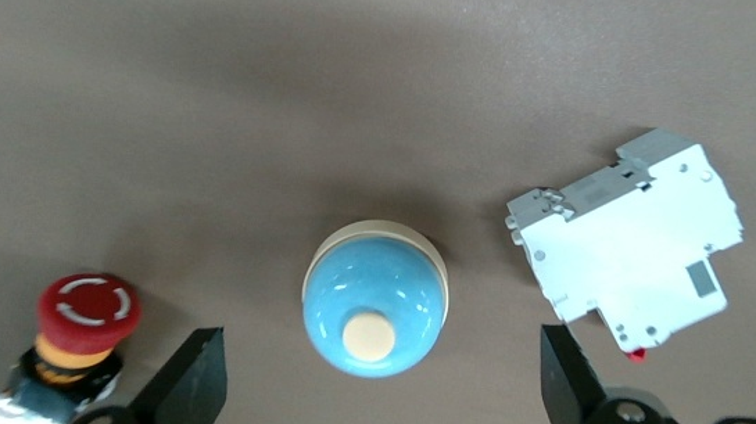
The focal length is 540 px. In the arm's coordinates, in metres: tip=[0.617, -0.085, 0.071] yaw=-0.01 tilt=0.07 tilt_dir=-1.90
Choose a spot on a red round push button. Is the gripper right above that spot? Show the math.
Red round push button: at (89, 311)
Where the gripper would land: (391, 273)
Gap right in the picture ≈ -0.126 m
Gap up in the picture ≈ -0.018 m
Picture right, in the arm's axes = (cos(yaw), sin(yaw)) = (cos(-0.01), sin(-0.01)) = (1.000, -0.010)
Picture up, in the arm's axes = (-sin(yaw), cos(yaw)) = (0.010, 1.000)
Move = gap right × picture right + gap up × picture up = -0.126 × (1.000, -0.010) + (-0.018) × (0.010, 1.000) = (-0.126, -0.017) m
Target = tip + move = (0.617, -0.085) + (-0.126, -0.017) = (0.491, -0.102) m
Distance to move = √((-0.126)² + (-0.017)²) = 0.127 m
Lined up (within 0.02 m)? 0.127 ≥ 0.02, so no
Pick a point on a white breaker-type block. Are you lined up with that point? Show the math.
White breaker-type block: at (619, 243)
Where the gripper would land: (391, 273)
Gap right in the picture ≈ 0.086 m
Gap up in the picture ≈ 0.014 m
Picture right, in the arm's axes = (cos(yaw), sin(yaw)) = (cos(-0.01), sin(-0.01)) = (1.000, -0.010)
Picture up, in the arm's axes = (-sin(yaw), cos(yaw)) = (0.010, 1.000)
Move = gap right × picture right + gap up × picture up = 0.086 × (1.000, -0.010) + 0.014 × (0.010, 1.000) = (0.086, 0.013) m
Target = tip + move = (0.617, -0.085) + (0.086, 0.013) = (0.703, -0.072) m
Distance to move = √(0.086² + 0.013²) = 0.087 m
Lined up (within 0.02 m)? 0.087 ≥ 0.02, so no
